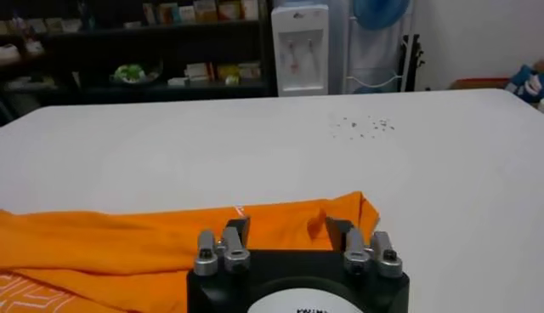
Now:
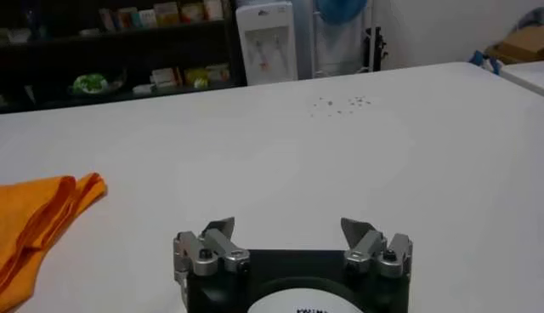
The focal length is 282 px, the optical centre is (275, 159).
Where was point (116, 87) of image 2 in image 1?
[152, 78]
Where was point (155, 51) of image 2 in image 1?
[191, 46]
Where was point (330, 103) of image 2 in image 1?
[353, 124]
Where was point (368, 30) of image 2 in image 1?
[405, 37]
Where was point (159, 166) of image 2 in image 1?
[184, 174]
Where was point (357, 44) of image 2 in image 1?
[393, 50]
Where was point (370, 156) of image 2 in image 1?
[384, 187]
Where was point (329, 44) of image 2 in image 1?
[363, 49]
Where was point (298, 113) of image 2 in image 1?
[320, 132]
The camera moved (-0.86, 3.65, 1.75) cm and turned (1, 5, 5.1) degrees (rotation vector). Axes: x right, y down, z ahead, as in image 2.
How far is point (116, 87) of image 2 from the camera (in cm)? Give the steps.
In image 1: (152, 78)
Lens distortion: small
Without the rotation = (152, 78) rotated by (-1, -5, -5.1) degrees = (115, 93)
Shift in y = 93 − 87 = 6 px, too small to triangulate
Depth ≈ 184.3 cm
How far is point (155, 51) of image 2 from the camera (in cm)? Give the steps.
In image 1: (191, 46)
Lens distortion: small
Without the rotation = (191, 46) rotated by (-1, -5, -5.1) degrees = (154, 57)
Shift in y = 57 − 51 = 6 px, too small to triangulate
Depth ≈ 188.4 cm
